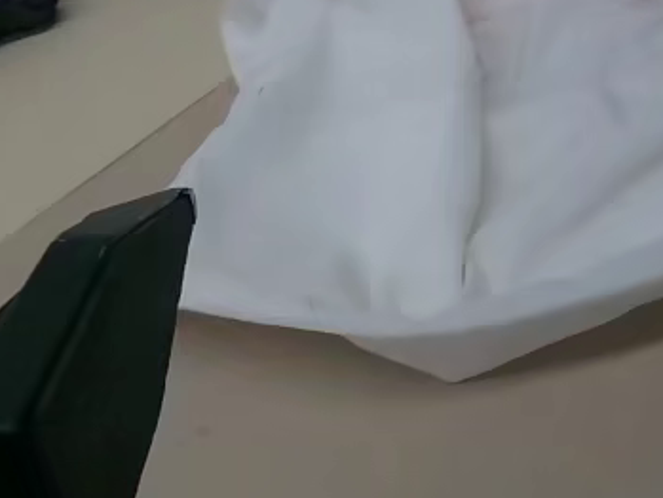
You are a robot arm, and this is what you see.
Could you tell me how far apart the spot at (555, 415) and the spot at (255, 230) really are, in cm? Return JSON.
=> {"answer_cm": 12.5}
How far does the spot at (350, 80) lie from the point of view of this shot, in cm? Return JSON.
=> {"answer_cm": 32.0}
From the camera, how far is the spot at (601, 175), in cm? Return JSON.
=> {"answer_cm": 25.4}
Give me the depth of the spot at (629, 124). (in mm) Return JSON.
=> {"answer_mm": 265}
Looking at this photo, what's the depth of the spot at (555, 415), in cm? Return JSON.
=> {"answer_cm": 22.3}
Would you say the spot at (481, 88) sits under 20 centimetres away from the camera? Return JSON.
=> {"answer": false}
